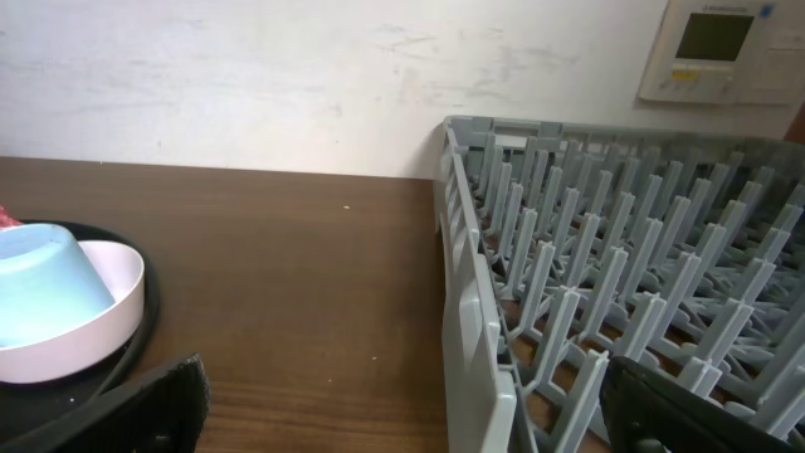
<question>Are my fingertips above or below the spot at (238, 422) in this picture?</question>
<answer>Above</answer>
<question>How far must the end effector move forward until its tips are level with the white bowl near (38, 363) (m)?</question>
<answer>0.126 m</answer>
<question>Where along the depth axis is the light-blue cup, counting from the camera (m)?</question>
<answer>0.265 m</answer>
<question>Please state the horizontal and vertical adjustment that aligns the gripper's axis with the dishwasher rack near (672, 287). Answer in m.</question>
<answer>Right by 0.204 m and down by 0.098 m</answer>
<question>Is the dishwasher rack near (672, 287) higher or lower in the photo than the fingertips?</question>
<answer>Higher</answer>
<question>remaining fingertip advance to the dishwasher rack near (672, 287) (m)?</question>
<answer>0.187 m</answer>
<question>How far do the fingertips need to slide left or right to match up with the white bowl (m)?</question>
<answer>Left by 0.232 m</answer>
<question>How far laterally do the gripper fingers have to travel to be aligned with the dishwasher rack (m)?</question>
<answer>Right by 0.204 m</answer>
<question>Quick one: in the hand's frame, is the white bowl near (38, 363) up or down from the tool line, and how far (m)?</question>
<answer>Down by 0.117 m</answer>
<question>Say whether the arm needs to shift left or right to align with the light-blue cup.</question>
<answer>Left</answer>
